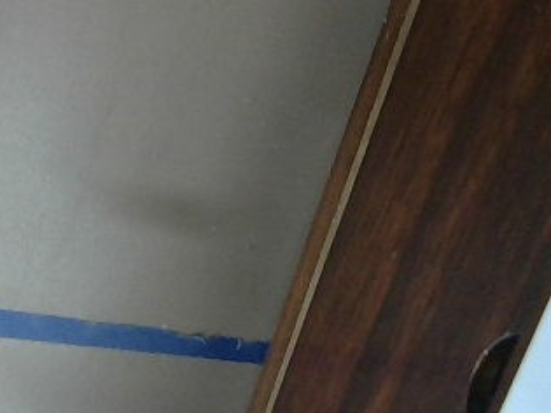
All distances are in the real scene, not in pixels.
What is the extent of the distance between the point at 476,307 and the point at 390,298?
36 millimetres

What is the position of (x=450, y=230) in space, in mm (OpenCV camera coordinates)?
(49, 6, 230)

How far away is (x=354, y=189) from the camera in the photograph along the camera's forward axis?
0.898 ft

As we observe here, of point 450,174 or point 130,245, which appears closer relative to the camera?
point 450,174

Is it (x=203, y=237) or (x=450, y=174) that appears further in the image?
(x=203, y=237)

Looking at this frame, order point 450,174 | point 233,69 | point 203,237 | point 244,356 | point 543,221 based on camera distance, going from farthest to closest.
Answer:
point 244,356, point 203,237, point 233,69, point 450,174, point 543,221

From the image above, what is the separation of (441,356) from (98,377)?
12.3cm

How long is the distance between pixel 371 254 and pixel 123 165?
0.276 feet

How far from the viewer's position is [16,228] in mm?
251

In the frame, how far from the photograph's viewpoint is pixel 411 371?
237 mm

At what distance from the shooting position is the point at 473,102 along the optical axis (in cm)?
22.9

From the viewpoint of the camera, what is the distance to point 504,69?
220 mm

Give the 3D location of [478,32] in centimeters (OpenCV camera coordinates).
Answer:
(5.8, -5.0, 23.2)

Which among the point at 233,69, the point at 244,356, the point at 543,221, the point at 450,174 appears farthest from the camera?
the point at 244,356

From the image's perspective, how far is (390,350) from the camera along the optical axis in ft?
0.806

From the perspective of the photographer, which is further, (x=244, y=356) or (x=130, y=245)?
(x=244, y=356)

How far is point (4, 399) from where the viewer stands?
10.78 inches

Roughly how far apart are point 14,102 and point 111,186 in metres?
0.041

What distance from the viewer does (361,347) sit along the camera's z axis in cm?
25.9

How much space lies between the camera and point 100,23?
23.6cm

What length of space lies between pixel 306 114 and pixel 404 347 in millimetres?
84

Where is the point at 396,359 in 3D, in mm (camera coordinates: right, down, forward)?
(35, 45, 244)

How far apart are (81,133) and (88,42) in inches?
1.13
